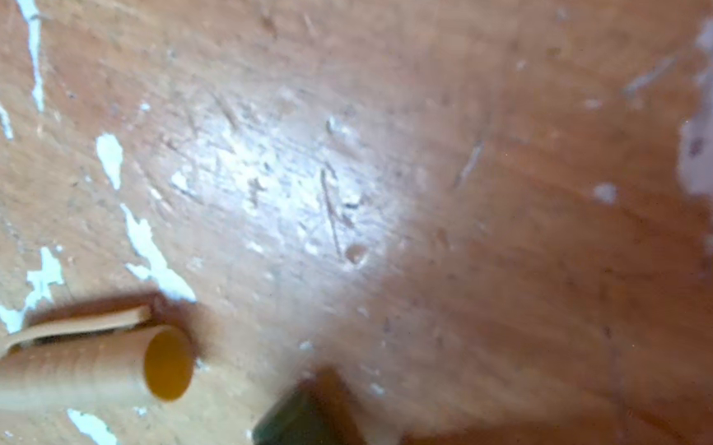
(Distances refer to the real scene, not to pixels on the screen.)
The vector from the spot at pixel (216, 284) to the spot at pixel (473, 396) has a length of 1.8 in.
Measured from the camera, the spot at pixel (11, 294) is 5.0 in away.
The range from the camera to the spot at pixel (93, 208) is 4.1 in.
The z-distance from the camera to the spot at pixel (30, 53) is 3.7 in.
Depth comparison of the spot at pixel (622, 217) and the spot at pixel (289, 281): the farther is the spot at pixel (289, 281).
